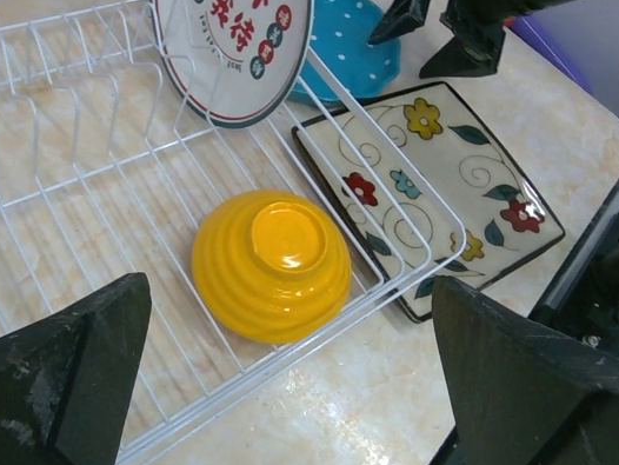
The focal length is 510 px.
The yellow bowl seen at column 270, row 250 is placed, relative to the square plate seen at column 426, row 118, to the left in this shot.
Along the camera's depth axis, the square plate seen at column 426, row 118 relative to the yellow bowl seen at column 270, row 250 is farther.
Vertical direction in the photo, the yellow bowl seen at column 270, row 250 to the square plate seen at column 426, row 118: up.
